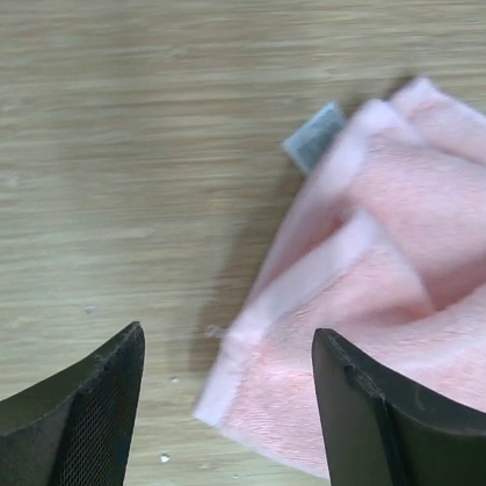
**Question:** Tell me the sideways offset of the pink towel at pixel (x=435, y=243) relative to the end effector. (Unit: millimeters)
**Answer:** 94 mm right

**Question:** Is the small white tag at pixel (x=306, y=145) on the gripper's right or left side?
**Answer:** right

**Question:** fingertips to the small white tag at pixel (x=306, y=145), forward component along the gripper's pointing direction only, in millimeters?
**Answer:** 103 mm

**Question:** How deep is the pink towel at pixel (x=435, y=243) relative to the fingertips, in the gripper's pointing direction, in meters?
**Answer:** 0.067 m

